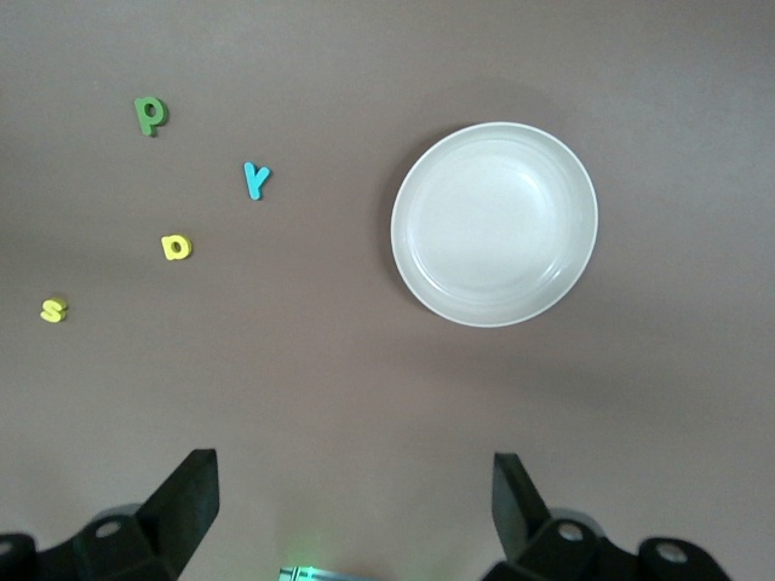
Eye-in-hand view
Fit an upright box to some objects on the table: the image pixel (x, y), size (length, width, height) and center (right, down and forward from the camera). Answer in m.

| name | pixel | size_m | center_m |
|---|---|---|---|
| white plate | [494, 224] | [0.193, 0.191, 0.020] | [0.103, -0.060, 0.460] |

